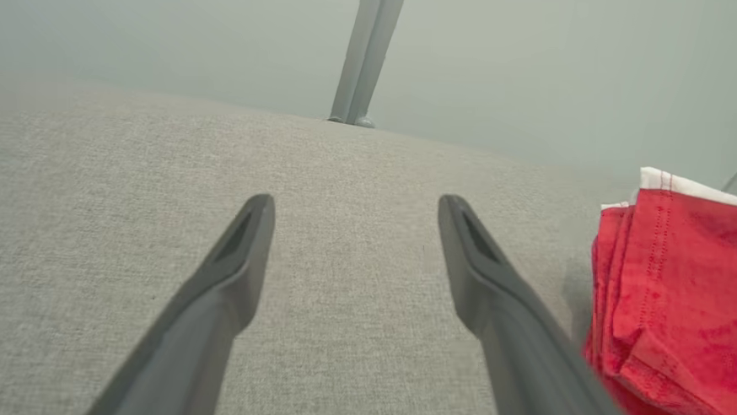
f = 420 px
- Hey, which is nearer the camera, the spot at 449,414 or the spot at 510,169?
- It looks like the spot at 449,414 is nearer.
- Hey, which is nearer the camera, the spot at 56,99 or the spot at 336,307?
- It looks like the spot at 336,307 is nearer.
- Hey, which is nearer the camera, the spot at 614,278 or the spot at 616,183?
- It looks like the spot at 614,278 is nearer.
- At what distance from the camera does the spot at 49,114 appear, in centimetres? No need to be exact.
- 29 centimetres or so.
